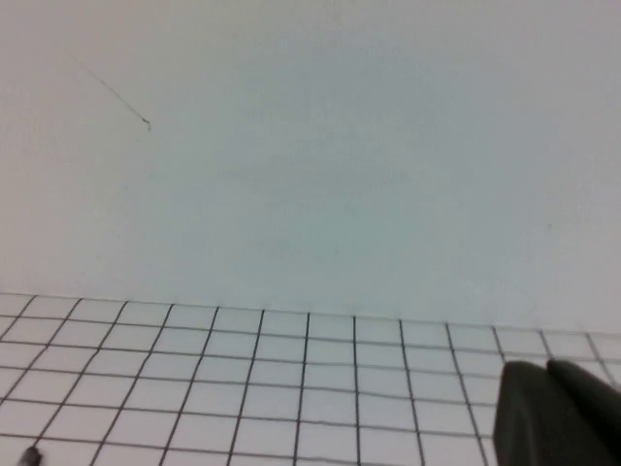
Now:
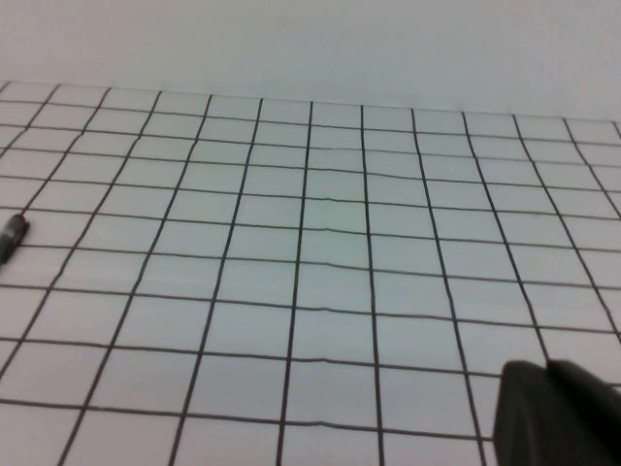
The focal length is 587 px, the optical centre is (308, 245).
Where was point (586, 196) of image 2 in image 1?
hidden
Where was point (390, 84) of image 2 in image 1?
[380, 300]
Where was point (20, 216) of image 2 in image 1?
[34, 447]
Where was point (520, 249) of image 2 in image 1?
out of view
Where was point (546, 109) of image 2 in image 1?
[524, 324]
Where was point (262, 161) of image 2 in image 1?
[261, 379]
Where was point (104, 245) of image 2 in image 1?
out of view
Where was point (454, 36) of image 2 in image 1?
[435, 263]
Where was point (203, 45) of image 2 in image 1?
[213, 266]
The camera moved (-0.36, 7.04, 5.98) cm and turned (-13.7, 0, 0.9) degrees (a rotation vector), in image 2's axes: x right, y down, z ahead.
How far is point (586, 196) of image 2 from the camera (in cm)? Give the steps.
In image 1: hidden, so can't triangulate
Depth by eye ≈ 56.5 cm
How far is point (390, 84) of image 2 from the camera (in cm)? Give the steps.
In image 1: (380, 300)
Lens distortion: small
With the camera's turn undone = (380, 300) rotated by (13.7, 0, -0.9) degrees = (380, 158)
Disparity in y = 158 - 84 = 74 px
Pixels from centre = 158 - 245 = -87 px
Depth = (focal length * move down - pixels from centre * move ahead) / disparity = (587 * 7.04 - (-87) * 5.98) / 74 = (4132.48 - (-520.26)) / 74 = 4652.74 / 74 = 62.9 cm
